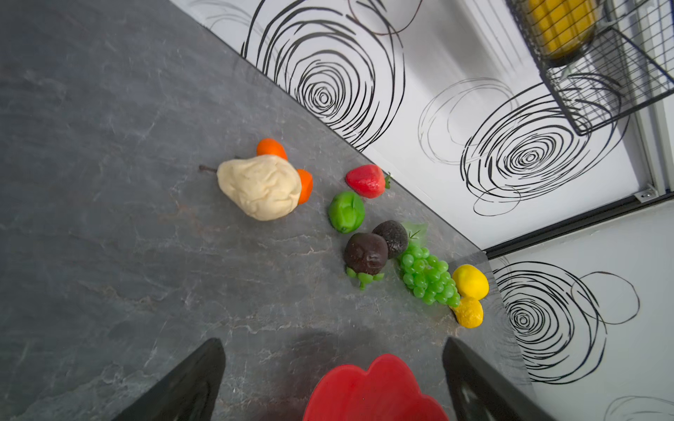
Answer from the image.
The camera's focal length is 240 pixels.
**Question:** The cream pear-shaped fruit at (x=260, y=181) left or right of gripper?
A: right
B: left
**Answer:** B

**Question:** so is the red scalloped fruit bowl at (x=354, y=395) more than 40 cm from the fingertips in a straight line or what?
A: No
B: Yes
**Answer:** A

**Question:** relative to the cream pear-shaped fruit at (x=260, y=181), is the red scalloped fruit bowl at (x=354, y=395) down or up in the photo
A: up
B: down
**Answer:** B

